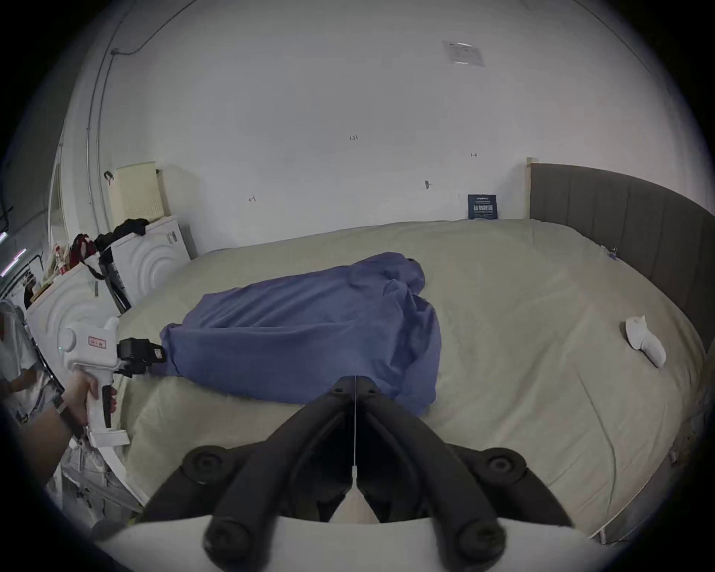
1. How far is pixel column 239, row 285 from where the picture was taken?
59.5 centimeters.
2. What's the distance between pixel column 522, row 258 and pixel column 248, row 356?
66.3 centimeters.
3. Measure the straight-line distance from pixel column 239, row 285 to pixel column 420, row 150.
102.4 centimeters.
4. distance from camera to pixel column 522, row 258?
47.0 centimeters.
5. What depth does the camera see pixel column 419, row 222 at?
96.0 centimeters.
